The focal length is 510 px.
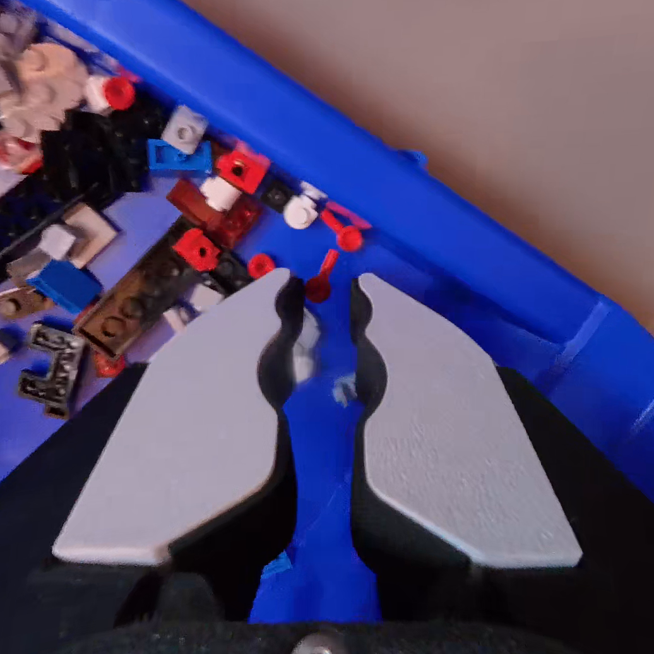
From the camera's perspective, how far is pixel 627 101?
162 mm

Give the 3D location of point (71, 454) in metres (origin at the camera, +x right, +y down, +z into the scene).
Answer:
(-0.038, 0.019, 0.076)

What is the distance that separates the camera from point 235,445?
0.078 metres

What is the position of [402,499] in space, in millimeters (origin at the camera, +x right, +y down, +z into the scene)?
(10, 23, 70)

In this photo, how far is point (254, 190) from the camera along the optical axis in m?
0.143

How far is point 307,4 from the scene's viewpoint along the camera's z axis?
142 millimetres

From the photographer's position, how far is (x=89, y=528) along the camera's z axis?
0.066 metres

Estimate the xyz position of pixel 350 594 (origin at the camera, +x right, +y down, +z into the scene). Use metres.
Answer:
(0.007, 0.083, 0.159)

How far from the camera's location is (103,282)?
15.7 cm

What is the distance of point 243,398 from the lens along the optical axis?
0.283 ft

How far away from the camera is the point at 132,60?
0.097m

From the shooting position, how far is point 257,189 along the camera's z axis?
153 mm
